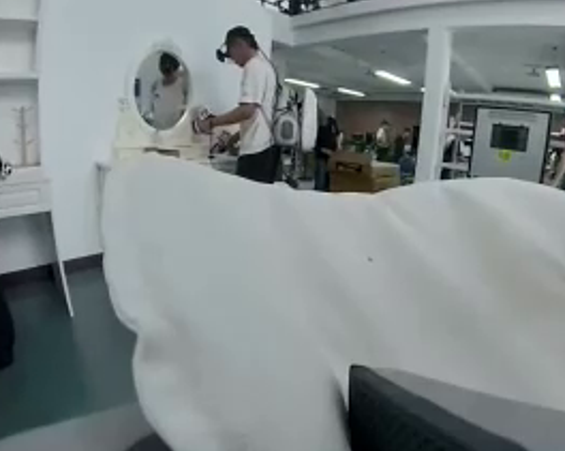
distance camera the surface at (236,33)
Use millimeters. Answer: I'd say 2109 millimeters.
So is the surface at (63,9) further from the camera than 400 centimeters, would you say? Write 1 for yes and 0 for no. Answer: 0
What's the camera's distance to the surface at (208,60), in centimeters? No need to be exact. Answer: I'd say 237 centimeters.
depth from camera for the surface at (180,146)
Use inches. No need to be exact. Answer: About 92 inches from the camera.
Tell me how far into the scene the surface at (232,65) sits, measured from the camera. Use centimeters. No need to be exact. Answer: The surface at (232,65) sits about 253 centimeters away.
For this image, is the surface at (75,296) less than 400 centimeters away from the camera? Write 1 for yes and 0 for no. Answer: 1
